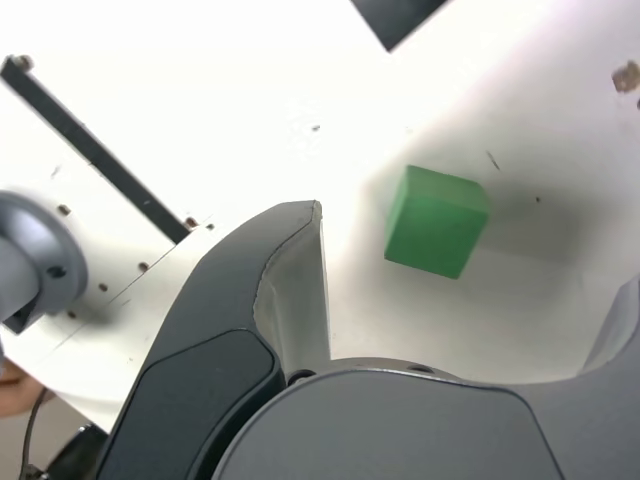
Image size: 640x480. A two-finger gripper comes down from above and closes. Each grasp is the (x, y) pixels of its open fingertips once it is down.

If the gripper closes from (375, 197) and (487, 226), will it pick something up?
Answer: Yes

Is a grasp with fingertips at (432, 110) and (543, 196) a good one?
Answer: No

